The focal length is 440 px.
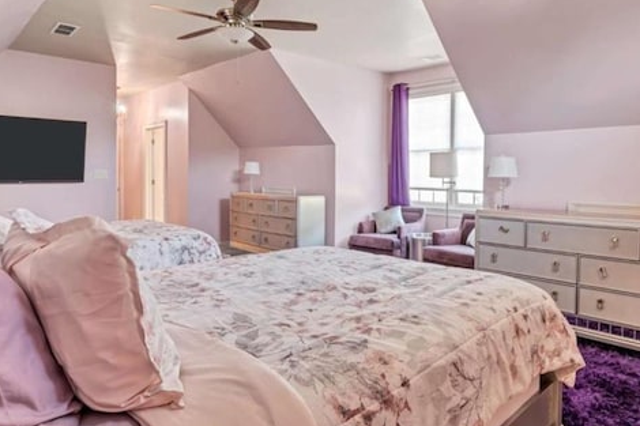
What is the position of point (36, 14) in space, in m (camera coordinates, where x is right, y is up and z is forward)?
(-2.50, 1.76, 3.85)

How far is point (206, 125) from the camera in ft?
23.6

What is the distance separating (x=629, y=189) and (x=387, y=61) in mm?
3081

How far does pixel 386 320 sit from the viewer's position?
1.53 m

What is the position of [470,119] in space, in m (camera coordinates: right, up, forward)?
(1.88, 1.18, 5.33)

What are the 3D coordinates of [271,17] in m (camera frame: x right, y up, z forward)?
(-0.43, 1.75, 3.81)

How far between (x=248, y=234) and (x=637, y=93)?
523 centimetres

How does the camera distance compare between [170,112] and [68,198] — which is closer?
[68,198]

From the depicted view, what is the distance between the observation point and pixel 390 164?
6.17m

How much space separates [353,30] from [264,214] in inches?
124

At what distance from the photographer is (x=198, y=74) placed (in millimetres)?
6369

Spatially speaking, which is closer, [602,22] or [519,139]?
[602,22]

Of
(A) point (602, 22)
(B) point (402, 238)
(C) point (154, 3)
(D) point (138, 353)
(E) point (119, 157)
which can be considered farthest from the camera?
(E) point (119, 157)

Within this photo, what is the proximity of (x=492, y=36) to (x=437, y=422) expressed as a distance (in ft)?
10.2

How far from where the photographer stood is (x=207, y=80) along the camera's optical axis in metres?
6.39

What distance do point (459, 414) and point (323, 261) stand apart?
118 cm

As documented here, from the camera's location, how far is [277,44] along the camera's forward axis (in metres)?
4.85

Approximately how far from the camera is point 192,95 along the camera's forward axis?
696 centimetres

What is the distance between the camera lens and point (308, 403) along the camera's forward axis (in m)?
1.06

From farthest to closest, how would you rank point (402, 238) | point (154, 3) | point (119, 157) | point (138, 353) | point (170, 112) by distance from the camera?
point (119, 157)
point (170, 112)
point (402, 238)
point (154, 3)
point (138, 353)

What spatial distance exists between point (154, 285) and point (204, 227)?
5398mm

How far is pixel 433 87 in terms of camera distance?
5.56 m
